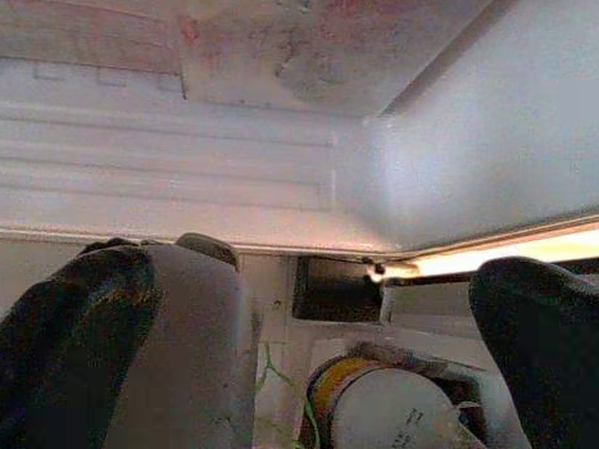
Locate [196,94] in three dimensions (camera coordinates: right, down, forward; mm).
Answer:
(-83, -105, 416)

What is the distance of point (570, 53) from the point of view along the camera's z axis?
0.24m

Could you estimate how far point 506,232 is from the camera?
0.997 feet

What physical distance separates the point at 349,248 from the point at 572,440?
0.37 m

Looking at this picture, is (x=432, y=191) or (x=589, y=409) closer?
(x=589, y=409)

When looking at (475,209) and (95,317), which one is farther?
(475,209)

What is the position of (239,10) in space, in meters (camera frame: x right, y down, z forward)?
(-0.033, -0.117, 0.284)

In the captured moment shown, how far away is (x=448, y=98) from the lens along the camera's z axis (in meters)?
0.35

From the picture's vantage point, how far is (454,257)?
0.37m

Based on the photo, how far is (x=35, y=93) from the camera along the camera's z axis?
1.325ft

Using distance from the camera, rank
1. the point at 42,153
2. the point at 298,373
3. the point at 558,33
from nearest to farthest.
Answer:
the point at 558,33 < the point at 42,153 < the point at 298,373

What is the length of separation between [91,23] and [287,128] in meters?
0.18

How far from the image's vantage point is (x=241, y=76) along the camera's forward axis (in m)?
0.37

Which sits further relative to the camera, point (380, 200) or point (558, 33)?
point (380, 200)

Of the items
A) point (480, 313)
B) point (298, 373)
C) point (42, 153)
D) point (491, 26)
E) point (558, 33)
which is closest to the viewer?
point (480, 313)

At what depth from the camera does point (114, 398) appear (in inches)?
3.35

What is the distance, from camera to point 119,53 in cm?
36.5

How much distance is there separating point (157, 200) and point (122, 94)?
0.09 metres

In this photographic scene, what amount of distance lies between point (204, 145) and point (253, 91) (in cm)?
6.2

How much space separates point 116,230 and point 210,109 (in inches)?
4.92

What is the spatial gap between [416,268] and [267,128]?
16.8 centimetres

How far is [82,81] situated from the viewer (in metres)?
0.41

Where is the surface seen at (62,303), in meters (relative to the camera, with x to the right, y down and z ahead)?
(-0.032, 0.011, 0.069)
